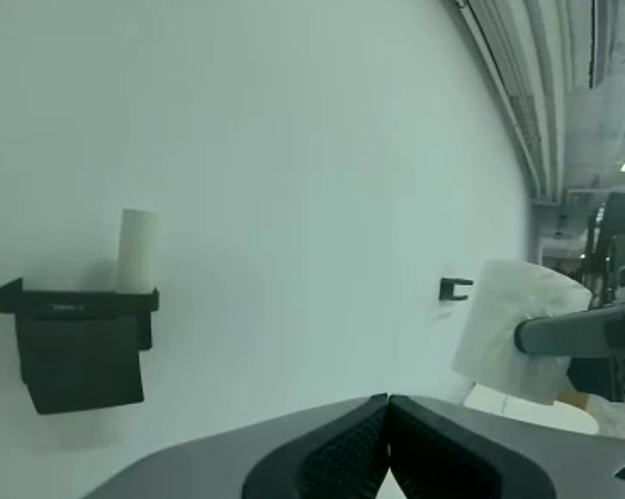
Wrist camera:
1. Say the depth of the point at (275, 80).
476 millimeters
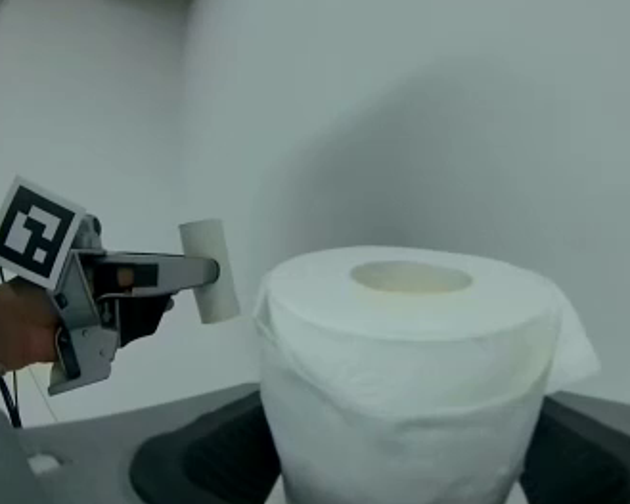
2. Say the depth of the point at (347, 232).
381 millimeters
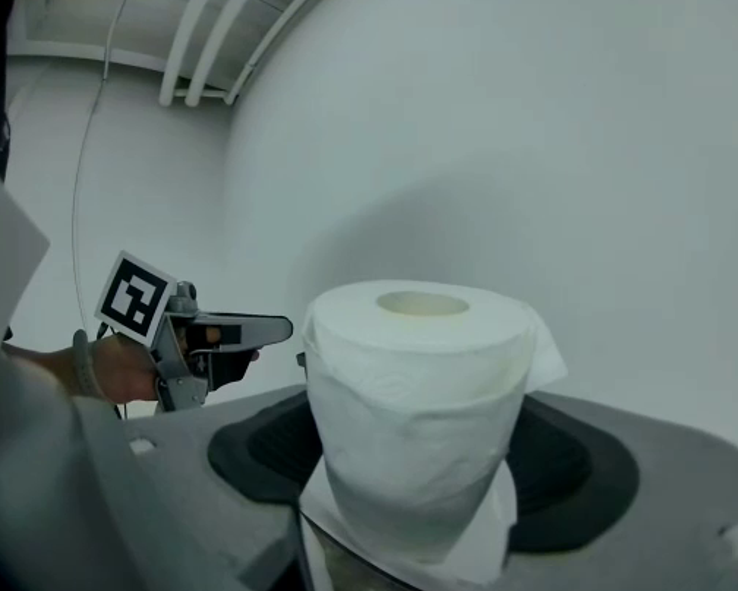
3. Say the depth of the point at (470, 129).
242 millimeters
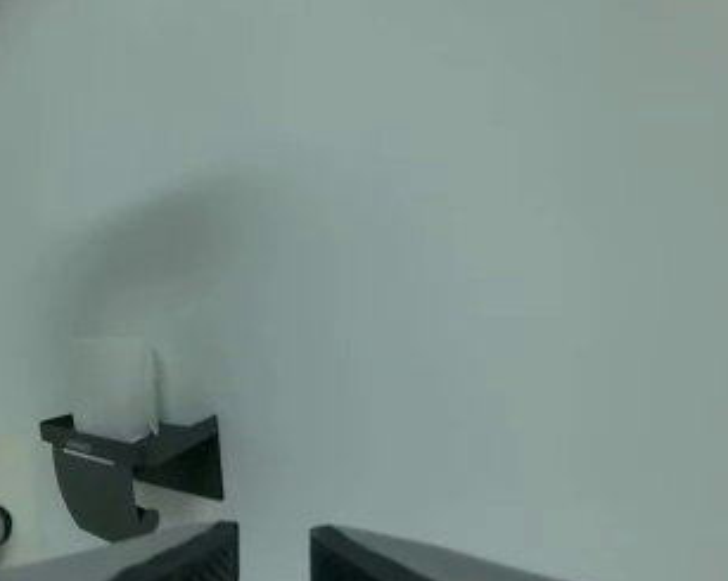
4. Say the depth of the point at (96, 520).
241 millimeters
